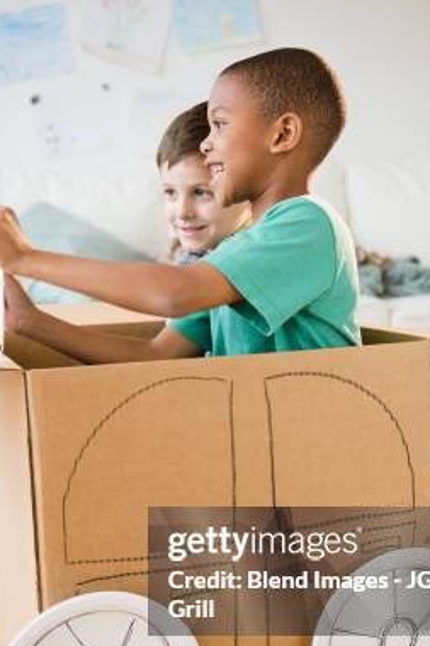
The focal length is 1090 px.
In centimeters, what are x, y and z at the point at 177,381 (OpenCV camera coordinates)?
(-4, 6, 116)

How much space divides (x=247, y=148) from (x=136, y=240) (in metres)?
1.89

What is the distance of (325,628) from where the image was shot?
4.01 feet

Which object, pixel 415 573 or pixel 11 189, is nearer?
pixel 415 573

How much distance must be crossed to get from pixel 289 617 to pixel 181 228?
75 cm

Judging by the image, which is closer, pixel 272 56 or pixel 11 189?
pixel 272 56

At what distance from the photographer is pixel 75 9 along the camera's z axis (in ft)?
12.5

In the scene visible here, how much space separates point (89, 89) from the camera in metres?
3.84

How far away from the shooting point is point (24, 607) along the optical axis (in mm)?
1229

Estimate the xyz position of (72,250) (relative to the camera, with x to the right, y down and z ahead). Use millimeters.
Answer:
(-391, -197, 3016)

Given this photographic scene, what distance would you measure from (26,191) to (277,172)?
200cm

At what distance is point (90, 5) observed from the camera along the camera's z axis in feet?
12.5

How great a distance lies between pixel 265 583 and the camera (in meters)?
1.22

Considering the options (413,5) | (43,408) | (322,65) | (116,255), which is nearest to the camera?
(43,408)

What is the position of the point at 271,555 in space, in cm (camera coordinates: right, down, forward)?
(6, 26, 122)

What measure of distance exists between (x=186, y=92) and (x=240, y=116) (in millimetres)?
2612

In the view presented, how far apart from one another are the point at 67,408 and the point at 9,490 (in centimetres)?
20

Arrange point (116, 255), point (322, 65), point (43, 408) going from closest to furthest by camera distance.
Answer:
point (43, 408) → point (322, 65) → point (116, 255)

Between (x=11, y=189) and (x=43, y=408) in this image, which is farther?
(x=11, y=189)

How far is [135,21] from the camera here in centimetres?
381

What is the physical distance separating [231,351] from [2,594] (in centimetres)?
43

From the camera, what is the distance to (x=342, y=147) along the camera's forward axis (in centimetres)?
392

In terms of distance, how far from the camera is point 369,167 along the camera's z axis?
355cm
